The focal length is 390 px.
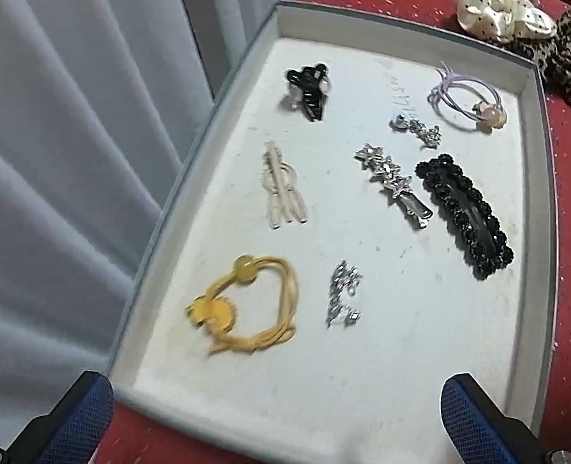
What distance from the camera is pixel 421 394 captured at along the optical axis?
185 mm

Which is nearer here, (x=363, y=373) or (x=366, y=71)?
(x=363, y=373)

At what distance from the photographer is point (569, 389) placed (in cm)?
17.9

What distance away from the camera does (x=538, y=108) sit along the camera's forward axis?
0.756 feet

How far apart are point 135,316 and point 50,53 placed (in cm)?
21.8

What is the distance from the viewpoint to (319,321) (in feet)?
0.67

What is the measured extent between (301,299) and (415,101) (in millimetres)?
164

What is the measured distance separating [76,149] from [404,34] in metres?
0.30

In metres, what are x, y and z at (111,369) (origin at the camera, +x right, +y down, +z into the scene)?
(-0.085, 0.066, 0.170)

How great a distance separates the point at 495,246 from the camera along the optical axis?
21.0cm

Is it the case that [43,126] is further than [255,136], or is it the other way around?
[43,126]

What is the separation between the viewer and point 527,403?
0.526ft

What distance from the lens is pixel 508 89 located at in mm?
268

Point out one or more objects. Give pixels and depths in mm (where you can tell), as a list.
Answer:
- yellow hair tie [247, 305]
- purple hair tie [464, 100]
- silver star clip [393, 183]: 231 mm
- pale clip [281, 195]: 234 mm
- black beaded clip [464, 215]: 218 mm
- small silver earring [341, 284]: 211 mm

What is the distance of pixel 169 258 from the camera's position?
0.689ft

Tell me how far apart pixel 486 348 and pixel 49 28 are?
38.9 centimetres

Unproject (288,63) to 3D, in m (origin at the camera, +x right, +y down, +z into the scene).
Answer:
(0.003, -0.130, 0.285)

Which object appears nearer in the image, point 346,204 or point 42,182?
point 346,204
